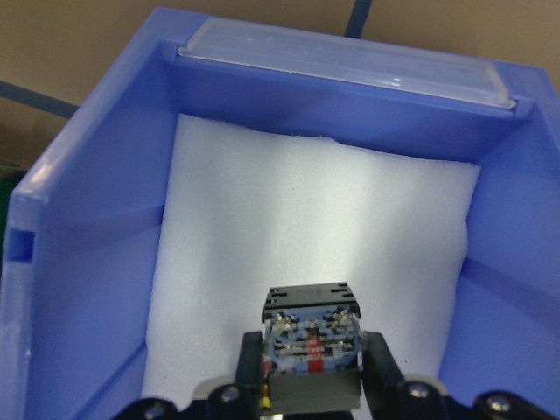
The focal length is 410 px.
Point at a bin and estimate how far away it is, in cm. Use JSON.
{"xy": [86, 209], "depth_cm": 15.1}
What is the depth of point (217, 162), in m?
0.231
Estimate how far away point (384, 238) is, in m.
0.231
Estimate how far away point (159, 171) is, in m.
0.217
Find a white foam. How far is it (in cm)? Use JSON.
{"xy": [267, 210], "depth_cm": 23.2}
